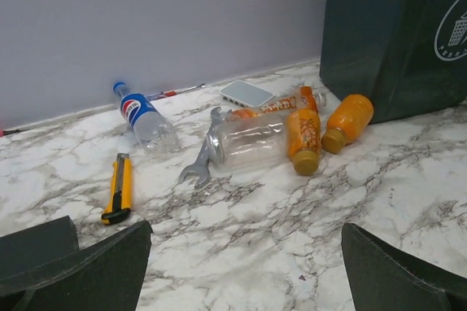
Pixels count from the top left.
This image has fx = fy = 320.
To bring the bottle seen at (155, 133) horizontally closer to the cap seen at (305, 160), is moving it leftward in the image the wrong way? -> yes
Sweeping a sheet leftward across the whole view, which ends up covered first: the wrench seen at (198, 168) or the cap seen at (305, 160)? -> the cap
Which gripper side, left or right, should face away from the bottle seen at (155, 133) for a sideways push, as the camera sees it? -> right
